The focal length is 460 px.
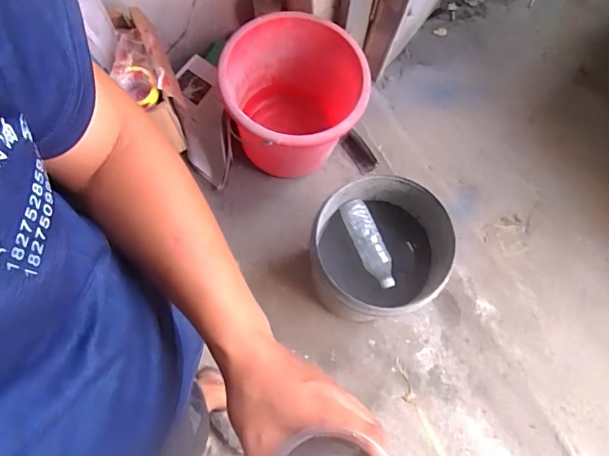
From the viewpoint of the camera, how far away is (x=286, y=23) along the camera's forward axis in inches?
46.80

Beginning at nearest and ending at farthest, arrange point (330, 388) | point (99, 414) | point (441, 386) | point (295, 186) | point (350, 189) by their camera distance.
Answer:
point (99, 414), point (330, 388), point (350, 189), point (441, 386), point (295, 186)

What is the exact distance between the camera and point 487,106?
155.5 cm

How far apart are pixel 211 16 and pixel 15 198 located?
1.319 meters

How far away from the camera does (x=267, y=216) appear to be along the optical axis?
143.7 cm

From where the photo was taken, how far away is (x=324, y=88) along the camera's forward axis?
1.304m

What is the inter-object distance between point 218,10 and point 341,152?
0.554m

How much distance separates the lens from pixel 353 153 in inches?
56.51

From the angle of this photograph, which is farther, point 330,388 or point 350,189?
point 350,189

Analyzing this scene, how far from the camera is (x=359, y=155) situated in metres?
1.428

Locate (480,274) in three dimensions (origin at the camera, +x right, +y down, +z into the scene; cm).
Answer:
(52.0, 13.8, 137.0)

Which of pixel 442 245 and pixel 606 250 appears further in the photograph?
pixel 606 250

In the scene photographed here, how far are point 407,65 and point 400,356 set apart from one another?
3.399ft

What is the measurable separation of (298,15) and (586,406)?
1.308 metres

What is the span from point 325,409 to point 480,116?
145.7 centimetres

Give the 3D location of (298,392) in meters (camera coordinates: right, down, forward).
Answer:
(-0.004, 0.116, 0.325)

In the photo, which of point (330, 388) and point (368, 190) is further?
point (368, 190)

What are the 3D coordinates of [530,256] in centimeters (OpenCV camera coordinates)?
(68.8, 8.6, 141.6)

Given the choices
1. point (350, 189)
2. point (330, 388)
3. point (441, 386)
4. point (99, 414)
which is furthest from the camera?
point (441, 386)

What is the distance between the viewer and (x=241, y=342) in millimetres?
347

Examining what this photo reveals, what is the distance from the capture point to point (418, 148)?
1589 millimetres

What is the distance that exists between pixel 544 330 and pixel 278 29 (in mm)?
1116

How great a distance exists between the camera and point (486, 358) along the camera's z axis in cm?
130.7
